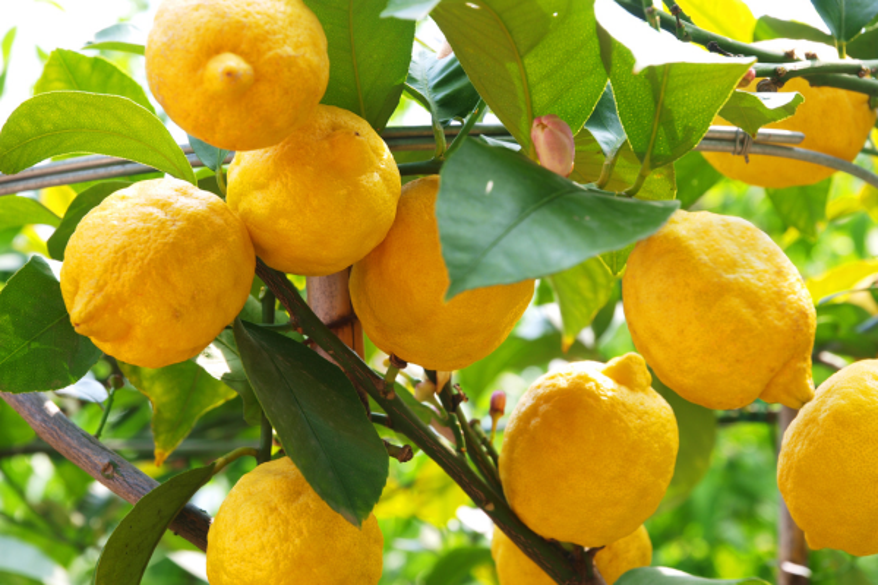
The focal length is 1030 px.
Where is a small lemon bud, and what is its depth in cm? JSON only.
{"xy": [553, 144], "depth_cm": 41.5}
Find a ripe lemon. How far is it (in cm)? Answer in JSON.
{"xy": [720, 313], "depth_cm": 40.3}
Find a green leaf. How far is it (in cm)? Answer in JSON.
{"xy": [527, 218], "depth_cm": 34.6}
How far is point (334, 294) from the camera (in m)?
0.53
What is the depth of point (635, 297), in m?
0.42
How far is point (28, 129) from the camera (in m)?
0.45
